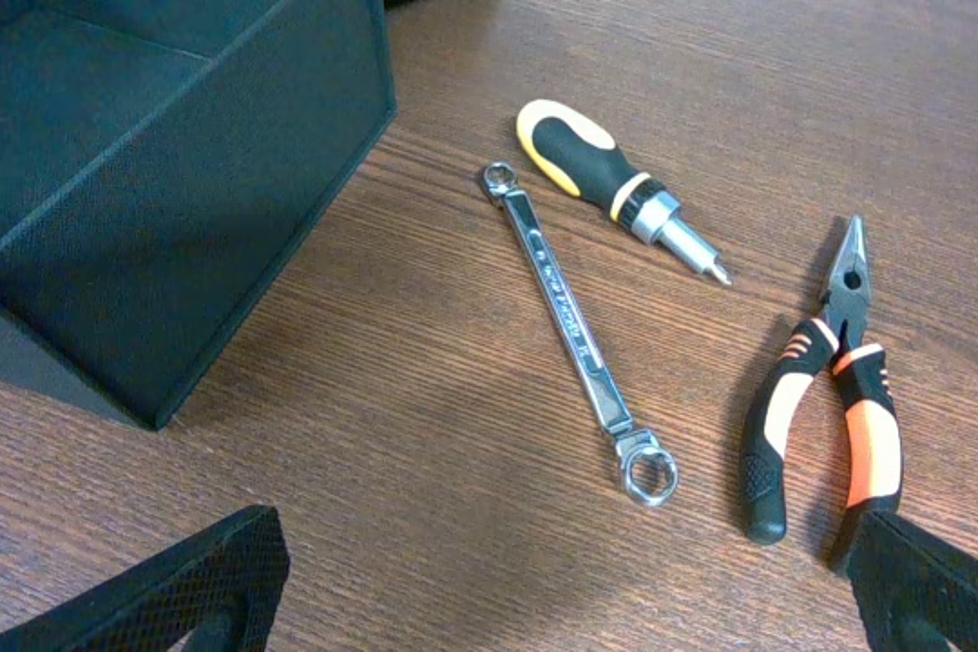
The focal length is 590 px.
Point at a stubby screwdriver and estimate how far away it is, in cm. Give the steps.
Location: (618, 187)
Opposite edges: (522, 107), (724, 283)
Size in pixels = √((724 - 522)² + (283 - 107)²) = 268 px
Real size ≈ 11.9 cm
Depth = focal length · real size / size in pixels = 590 · 11.9 / 268 = 26.2 cm
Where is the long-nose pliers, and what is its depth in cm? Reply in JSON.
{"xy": [870, 431], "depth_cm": 20.6}
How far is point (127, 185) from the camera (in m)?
0.150
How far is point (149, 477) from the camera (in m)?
0.185
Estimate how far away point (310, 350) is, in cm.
21.5
